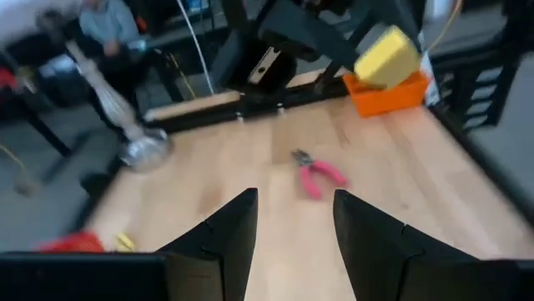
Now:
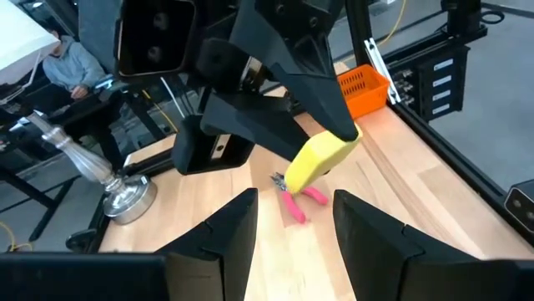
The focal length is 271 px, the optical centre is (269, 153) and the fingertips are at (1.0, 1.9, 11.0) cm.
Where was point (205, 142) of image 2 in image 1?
[255, 55]
